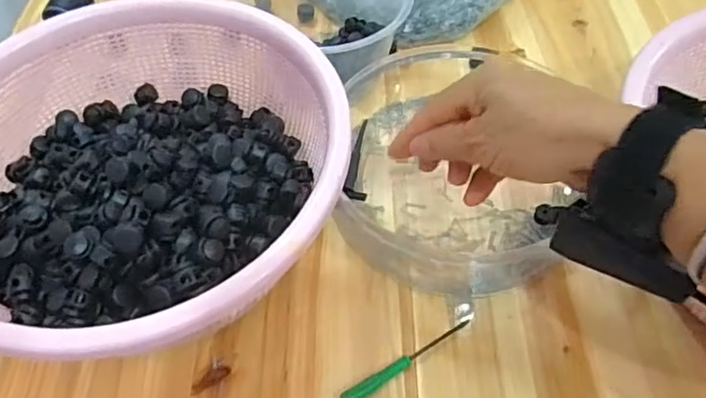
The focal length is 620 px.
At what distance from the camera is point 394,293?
429 mm

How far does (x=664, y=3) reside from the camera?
24.00 inches

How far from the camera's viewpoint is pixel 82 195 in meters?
0.41

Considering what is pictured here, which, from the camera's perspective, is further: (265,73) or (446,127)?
(265,73)

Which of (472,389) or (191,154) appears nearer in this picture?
(472,389)

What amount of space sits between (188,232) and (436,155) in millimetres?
161

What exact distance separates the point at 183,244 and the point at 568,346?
0.25m

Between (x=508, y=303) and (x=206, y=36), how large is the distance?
37.7 cm

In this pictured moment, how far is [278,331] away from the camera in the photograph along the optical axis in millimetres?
414

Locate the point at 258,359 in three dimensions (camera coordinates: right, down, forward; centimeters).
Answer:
(-6.1, 10.3, 40.3)

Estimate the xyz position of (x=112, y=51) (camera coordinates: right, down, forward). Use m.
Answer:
(-0.229, -0.140, 0.581)

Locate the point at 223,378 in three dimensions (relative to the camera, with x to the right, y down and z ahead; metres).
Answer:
(-0.082, 0.114, 0.397)

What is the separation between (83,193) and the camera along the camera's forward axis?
16.04 inches

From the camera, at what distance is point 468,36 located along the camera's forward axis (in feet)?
1.93

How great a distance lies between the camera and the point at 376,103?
1.752 ft

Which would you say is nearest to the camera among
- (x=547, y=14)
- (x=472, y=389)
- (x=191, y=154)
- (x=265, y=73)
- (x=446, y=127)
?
(x=446, y=127)

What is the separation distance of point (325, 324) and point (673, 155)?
24.0cm

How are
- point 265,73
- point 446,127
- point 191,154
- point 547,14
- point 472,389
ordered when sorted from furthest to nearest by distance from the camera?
point 547,14 > point 265,73 > point 191,154 > point 472,389 > point 446,127

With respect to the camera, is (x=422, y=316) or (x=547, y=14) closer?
(x=422, y=316)

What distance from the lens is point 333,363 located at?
15.80 inches

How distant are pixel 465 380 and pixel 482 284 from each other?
2.65 inches

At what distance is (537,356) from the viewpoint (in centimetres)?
40.0

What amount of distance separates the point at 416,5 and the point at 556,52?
0.453 feet
